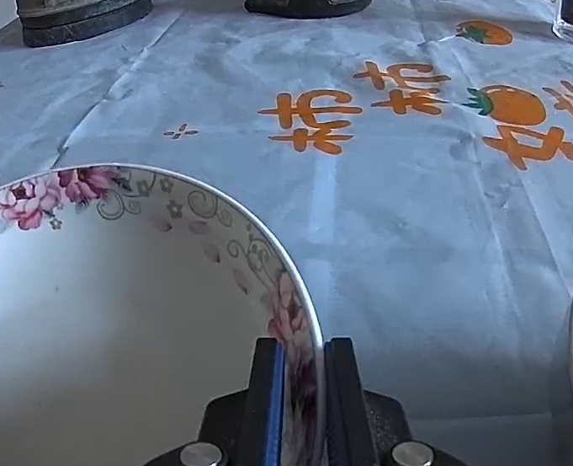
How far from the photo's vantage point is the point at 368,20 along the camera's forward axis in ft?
1.464

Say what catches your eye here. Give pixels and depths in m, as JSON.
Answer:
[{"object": "worktop", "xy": [416, 212], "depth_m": 0.233}]

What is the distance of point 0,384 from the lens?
0.150 metres

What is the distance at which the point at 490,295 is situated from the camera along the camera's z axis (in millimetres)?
192

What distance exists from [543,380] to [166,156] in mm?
223

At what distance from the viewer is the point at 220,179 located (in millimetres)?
264

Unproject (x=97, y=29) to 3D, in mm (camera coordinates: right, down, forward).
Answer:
(-199, -211, 487)

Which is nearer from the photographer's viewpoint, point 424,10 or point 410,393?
point 410,393

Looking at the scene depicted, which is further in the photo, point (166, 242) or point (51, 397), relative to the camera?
point (166, 242)

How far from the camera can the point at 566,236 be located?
21.3cm

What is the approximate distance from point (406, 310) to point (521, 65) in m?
0.271

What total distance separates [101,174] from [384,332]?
116 mm

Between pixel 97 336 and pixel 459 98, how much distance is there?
0.869ft

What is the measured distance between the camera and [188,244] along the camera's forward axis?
167 mm

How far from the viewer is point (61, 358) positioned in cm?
15.9

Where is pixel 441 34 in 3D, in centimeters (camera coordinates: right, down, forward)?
(13.5, -17.2, 41.4)

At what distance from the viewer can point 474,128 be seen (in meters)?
0.286

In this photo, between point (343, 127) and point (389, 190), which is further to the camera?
point (343, 127)
